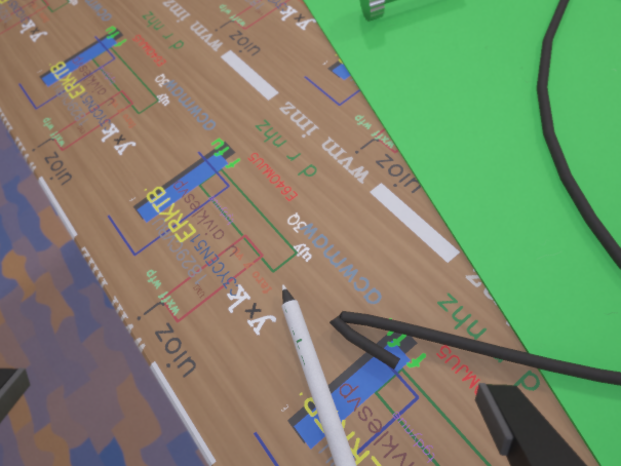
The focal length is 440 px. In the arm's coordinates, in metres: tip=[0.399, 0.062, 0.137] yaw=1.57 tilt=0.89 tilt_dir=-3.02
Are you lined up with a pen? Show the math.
Pen: pixel (320, 392)
Spot straight below the gripper: (311, 421)
Offset right in the image: about 0.005 m
Offset up in the image: about 0.012 m
Image right, in the arm's axes = (cos(yaw), sin(yaw)) = (cos(1.57), sin(1.57)) = (0.001, 1.000)
Image up, in the arm's axes = (-sin(yaw), cos(yaw)) = (-1.000, 0.001)
Move = offset right * image right + offset up * image up = 0.005 * (0.001, 1.000) + 0.012 * (-1.000, 0.001) = (-0.012, 0.005) m
Goal = tip + move = (0.399, 0.062) + (-0.012, 0.005) = (0.387, 0.067) m
Distance to move = sqrt((-0.012)^2 + 0.005^2) = 0.013 m
Lined up (within 0.02 m)? 0.013 < 0.02, so yes
